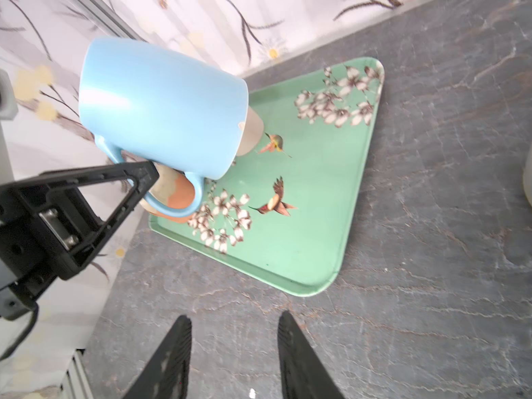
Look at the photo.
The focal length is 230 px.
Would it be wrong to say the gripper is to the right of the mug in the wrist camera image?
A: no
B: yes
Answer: A: no
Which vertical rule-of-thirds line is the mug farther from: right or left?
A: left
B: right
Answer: B: right
